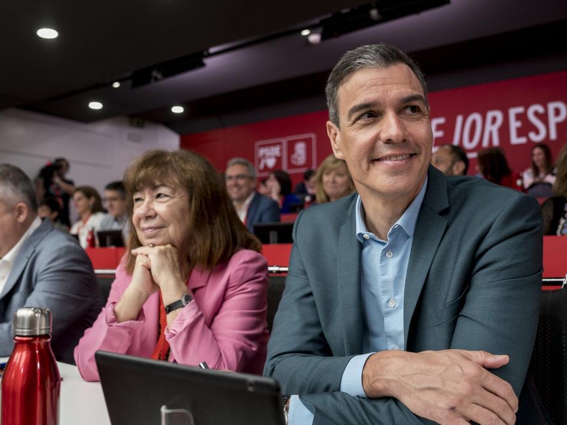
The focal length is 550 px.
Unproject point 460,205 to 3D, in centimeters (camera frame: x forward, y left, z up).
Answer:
(121, -39, 2)

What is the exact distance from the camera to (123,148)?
10.9m

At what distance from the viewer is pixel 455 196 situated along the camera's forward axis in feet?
4.04

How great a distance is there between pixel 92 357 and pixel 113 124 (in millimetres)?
9960

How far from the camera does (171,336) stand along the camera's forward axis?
1.44 m

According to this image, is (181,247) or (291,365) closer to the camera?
(291,365)

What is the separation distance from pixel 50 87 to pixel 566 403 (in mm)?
7765

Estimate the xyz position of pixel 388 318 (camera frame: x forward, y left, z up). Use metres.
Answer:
(1.22, -0.23, -0.24)

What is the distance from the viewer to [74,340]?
1.94m

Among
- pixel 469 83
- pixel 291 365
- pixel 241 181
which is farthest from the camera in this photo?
pixel 469 83

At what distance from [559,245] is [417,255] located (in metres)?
0.95

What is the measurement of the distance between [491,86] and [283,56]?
2.93 m

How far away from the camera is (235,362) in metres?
1.45

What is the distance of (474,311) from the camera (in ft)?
3.47

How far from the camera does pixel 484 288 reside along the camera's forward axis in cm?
108

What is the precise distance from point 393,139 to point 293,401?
1.91 feet

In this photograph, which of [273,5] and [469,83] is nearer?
[273,5]

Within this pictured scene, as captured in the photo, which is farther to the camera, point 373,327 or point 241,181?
point 241,181

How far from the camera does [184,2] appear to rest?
5.09 m

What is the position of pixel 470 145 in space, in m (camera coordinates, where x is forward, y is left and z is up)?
(7.84, -2.68, 0.95)

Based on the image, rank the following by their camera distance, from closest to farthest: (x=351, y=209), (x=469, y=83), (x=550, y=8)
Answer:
1. (x=351, y=209)
2. (x=550, y=8)
3. (x=469, y=83)

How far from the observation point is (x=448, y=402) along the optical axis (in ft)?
3.02

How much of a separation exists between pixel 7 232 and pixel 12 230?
0.02 meters
